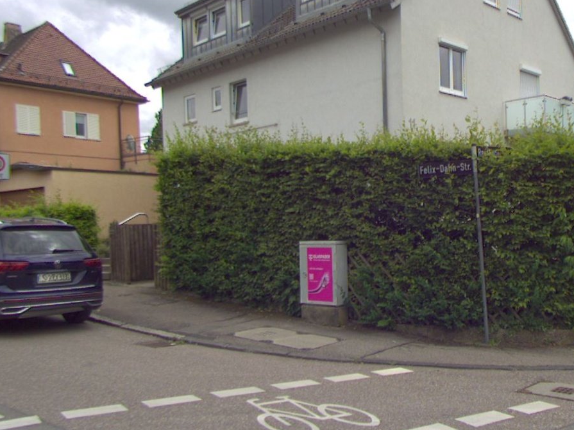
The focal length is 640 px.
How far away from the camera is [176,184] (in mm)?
12876

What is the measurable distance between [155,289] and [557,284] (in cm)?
816

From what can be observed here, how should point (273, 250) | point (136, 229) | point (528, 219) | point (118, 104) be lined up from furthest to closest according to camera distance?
1. point (118, 104)
2. point (136, 229)
3. point (273, 250)
4. point (528, 219)

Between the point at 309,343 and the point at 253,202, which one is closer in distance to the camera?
the point at 309,343

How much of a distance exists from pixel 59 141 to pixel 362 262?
28794mm

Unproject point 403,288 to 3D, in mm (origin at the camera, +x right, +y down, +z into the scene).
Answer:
(1787, 1076, 9587)

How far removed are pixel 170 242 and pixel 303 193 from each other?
3.67 metres

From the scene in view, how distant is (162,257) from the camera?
13.1 m

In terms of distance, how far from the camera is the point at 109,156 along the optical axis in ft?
124

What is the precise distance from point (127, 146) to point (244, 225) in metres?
27.9

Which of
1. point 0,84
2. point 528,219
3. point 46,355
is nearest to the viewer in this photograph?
point 46,355

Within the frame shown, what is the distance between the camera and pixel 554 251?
902cm

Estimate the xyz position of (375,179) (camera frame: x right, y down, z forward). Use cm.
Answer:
(136, -52, 967)

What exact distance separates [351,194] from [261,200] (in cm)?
163

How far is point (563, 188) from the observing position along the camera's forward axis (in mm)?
8891

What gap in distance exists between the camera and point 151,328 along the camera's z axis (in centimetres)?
1004

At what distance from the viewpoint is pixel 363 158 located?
979cm

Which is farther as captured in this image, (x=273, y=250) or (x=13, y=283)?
(x=273, y=250)

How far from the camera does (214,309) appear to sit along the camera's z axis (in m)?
11.5

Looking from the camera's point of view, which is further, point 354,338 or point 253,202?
point 253,202

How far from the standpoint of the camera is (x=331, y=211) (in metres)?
10.1

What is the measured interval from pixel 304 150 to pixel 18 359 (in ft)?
16.3

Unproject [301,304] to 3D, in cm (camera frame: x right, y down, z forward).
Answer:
(26, 144, 1057)
